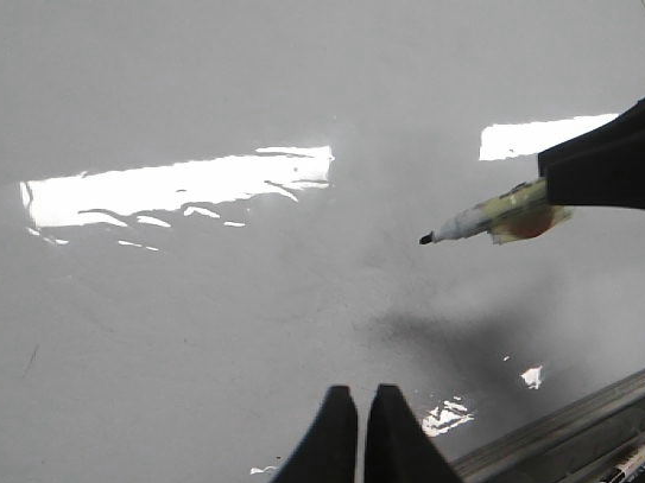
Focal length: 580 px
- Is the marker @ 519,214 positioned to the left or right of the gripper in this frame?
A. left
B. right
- B
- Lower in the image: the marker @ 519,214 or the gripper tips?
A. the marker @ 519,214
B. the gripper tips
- B
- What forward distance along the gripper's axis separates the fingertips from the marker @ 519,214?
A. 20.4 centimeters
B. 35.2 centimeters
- A
